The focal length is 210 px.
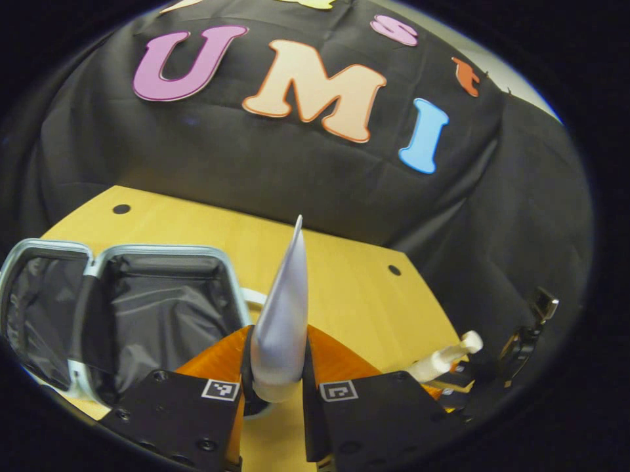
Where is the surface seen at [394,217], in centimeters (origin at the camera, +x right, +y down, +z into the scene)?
(27.7, -7.1, 69.4)

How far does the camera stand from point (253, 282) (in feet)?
1.28

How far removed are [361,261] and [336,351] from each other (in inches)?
21.85

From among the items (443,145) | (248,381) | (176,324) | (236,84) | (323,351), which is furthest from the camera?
(443,145)

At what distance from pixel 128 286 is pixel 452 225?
41.33 inches

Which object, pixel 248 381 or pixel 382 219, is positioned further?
pixel 382 219

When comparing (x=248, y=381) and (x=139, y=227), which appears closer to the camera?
(x=248, y=381)

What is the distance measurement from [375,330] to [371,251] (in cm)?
37.1

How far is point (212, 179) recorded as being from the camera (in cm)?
51.4

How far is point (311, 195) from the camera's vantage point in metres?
0.60

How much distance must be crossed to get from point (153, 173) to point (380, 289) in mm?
763

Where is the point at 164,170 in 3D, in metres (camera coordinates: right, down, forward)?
(-0.423, -0.223, 0.463)

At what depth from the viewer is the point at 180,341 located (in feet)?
0.70

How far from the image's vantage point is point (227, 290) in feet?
0.96

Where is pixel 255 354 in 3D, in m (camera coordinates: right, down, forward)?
(-0.028, 0.069, 0.088)

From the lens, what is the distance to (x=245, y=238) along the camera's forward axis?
0.51 meters

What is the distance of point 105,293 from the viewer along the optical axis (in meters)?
0.18

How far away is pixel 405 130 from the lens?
51.7 cm

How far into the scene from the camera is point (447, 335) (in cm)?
45.9

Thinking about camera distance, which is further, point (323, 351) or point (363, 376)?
point (323, 351)

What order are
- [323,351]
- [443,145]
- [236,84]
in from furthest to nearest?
[443,145], [236,84], [323,351]

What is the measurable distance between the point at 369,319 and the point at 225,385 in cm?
42.5

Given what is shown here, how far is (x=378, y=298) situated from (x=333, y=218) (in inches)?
12.11
